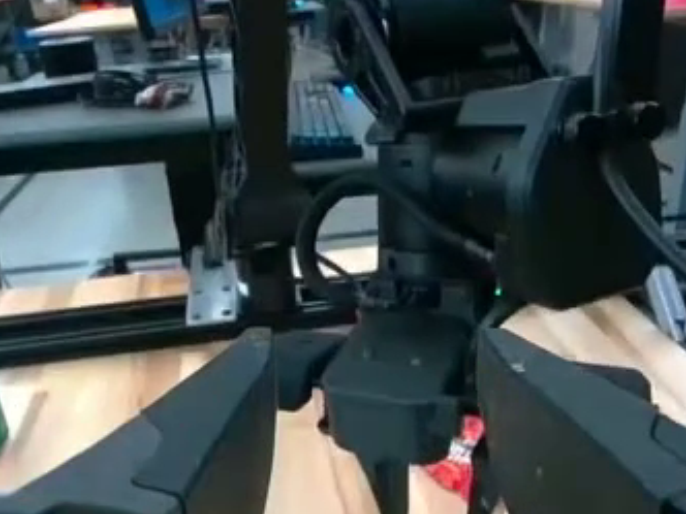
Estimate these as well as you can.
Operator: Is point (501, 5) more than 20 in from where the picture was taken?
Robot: no
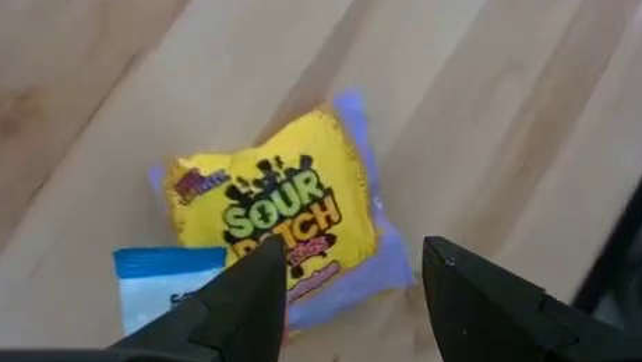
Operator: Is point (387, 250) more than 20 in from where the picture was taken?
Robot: no
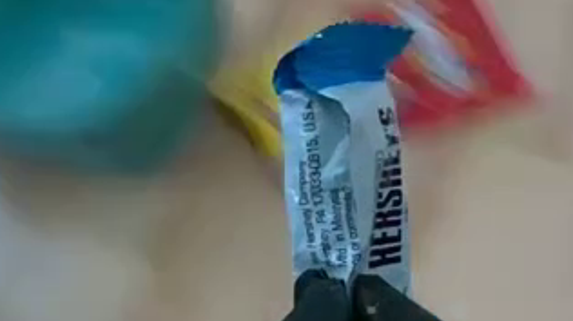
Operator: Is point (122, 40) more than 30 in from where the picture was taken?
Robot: no
